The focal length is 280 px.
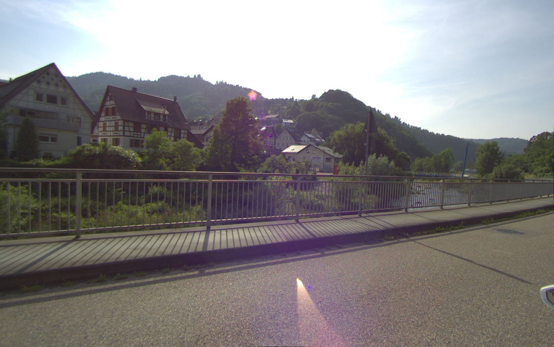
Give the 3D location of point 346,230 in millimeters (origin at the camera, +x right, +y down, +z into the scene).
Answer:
(1579, 1250, 6695)

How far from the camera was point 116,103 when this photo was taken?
4870 centimetres

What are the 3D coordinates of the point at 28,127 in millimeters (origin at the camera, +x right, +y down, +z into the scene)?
(-28189, -5146, 31905)

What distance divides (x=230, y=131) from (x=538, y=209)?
110 feet

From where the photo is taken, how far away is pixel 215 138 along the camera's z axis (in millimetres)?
39284

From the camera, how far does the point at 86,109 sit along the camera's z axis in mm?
42172

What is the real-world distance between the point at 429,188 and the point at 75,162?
34531 millimetres

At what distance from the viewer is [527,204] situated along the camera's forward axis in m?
13.5

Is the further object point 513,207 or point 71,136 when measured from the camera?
point 71,136

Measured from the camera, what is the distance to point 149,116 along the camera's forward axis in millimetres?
52020

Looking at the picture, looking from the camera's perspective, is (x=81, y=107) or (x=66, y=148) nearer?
(x=66, y=148)

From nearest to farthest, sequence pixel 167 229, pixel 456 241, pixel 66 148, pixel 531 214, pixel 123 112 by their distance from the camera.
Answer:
pixel 456 241 < pixel 531 214 < pixel 167 229 < pixel 66 148 < pixel 123 112

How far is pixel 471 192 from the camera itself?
13051mm

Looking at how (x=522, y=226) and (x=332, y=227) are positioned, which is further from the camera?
(x=522, y=226)

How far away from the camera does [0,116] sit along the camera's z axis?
35451mm

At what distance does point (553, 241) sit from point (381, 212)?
4.15 meters

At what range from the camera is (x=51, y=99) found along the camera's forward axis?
39.0m

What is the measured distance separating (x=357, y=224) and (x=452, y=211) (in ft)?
16.9

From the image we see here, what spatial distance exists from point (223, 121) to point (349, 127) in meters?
48.0

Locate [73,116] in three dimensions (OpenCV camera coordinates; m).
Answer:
(-29.78, -8.17, 41.16)

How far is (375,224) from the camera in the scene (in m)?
7.51

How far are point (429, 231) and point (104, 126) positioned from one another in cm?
5687

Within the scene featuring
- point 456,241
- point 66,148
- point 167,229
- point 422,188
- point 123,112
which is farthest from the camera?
point 123,112
